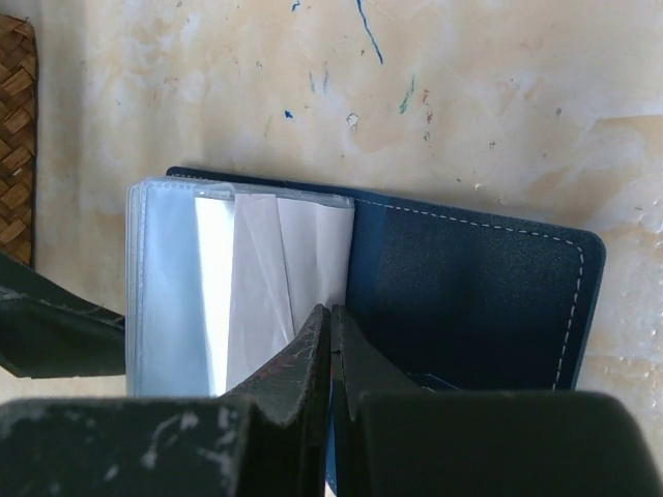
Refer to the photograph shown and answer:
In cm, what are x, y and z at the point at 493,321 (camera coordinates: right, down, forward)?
(4.6, 2.1, 12.5)

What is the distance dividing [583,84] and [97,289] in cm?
22.6

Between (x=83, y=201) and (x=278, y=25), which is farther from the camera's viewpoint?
(x=83, y=201)

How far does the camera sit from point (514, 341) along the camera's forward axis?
123 millimetres

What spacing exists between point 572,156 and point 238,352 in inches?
4.47

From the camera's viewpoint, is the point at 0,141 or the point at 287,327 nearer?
the point at 287,327

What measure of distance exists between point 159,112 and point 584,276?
171 mm

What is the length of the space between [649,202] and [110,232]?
0.22 m

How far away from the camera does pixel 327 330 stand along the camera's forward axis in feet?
0.40

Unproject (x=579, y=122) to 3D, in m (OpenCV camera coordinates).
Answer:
(0.063, -0.032, 0.112)

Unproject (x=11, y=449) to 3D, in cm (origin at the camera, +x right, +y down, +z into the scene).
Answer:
(-2.2, 1.4, 3.1)

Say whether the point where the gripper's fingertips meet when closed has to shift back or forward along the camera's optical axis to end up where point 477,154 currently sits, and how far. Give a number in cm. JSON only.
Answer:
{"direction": "back", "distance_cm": 2.3}

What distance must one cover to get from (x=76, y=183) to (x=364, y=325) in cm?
17.0

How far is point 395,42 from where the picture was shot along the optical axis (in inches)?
5.30

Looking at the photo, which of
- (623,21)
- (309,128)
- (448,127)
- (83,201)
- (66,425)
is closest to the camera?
(66,425)

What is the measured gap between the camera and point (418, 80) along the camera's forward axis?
13.2cm

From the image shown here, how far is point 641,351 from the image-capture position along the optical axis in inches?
4.35

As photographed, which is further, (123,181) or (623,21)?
(123,181)

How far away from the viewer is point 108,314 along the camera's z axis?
0.15 meters

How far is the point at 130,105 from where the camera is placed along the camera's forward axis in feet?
0.66

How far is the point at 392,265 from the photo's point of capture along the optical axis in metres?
0.14

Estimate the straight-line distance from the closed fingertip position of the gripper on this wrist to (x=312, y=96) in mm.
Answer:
73

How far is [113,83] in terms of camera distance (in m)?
0.20

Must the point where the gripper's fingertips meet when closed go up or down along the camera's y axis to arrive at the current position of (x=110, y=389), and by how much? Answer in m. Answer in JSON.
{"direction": "down", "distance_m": 0.053}

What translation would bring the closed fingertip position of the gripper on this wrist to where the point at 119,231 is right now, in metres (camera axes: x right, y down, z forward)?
(-0.101, -0.030, 0.066)

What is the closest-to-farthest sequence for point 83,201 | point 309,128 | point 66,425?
point 66,425 → point 309,128 → point 83,201

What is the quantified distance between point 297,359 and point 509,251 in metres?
0.07
